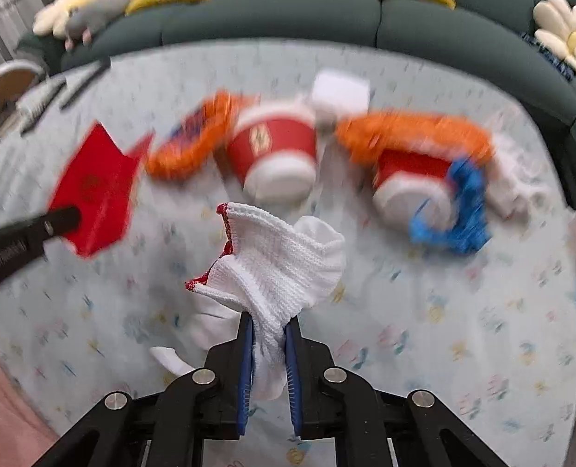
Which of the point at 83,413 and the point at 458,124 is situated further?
the point at 458,124

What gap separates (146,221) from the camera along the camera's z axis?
23.3cm

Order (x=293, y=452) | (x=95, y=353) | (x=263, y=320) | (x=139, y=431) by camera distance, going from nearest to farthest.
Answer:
(x=139, y=431), (x=263, y=320), (x=293, y=452), (x=95, y=353)

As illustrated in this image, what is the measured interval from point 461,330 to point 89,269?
1.008 feet

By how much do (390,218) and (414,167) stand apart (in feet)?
0.14

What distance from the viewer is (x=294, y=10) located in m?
0.65

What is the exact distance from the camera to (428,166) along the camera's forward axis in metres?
0.19

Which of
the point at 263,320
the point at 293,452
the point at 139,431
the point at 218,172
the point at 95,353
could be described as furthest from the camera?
the point at 218,172

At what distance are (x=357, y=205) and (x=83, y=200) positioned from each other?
204 millimetres

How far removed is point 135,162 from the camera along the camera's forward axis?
0.577 feet

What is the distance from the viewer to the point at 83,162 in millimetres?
155

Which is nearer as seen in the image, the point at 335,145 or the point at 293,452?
the point at 293,452

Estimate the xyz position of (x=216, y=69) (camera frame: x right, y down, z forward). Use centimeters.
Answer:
(-10.1, -24.6, 36.7)

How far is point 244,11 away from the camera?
68.3 cm

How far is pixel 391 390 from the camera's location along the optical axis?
0.15 metres

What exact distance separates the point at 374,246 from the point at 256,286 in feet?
0.40

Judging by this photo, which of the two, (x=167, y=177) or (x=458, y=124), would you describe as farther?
(x=167, y=177)

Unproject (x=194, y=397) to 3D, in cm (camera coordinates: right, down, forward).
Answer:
(-2.4, 4.3, 6.3)

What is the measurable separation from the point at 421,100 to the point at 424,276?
0.23 m

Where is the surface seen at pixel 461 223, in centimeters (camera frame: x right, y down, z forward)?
(12.8, -0.9, 18.4)

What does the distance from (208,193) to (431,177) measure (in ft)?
0.60

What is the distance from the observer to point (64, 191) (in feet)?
0.47

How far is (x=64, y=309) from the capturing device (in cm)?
19.3
